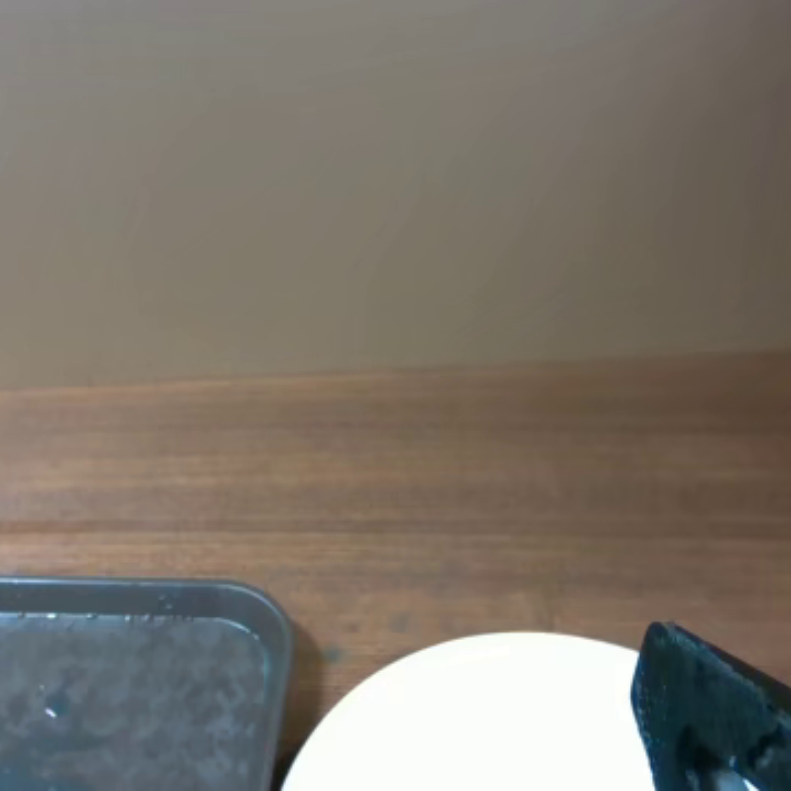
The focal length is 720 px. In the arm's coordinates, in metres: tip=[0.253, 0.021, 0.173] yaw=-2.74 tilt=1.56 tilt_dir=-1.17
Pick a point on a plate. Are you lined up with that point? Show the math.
Plate: pixel (519, 704)
Spot straight below the gripper: below the image
Gap right in the image ≈ 0.073 m
Gap up in the image ≈ 0.132 m
Image right, in the arm's axes = (cos(yaw), sin(yaw)) = (cos(-2.74), sin(-2.74)) = (-0.920, -0.391)
Image up, in the arm's axes = (-sin(yaw), cos(yaw)) = (0.391, -0.920)
Move = gap right · image right + gap up · image up = 0.073 · (-0.920, -0.391) + 0.132 · (0.391, -0.920) = (-0.016, -0.150) m
Goal = tip + move = (0.253, 0.021) + (-0.016, -0.150) = (0.237, -0.129) m
Distance to move = √((-0.016)² + (-0.150)²) = 0.151 m
Lined up (within 0.02 m)? 0.151 ≥ 0.02, so no
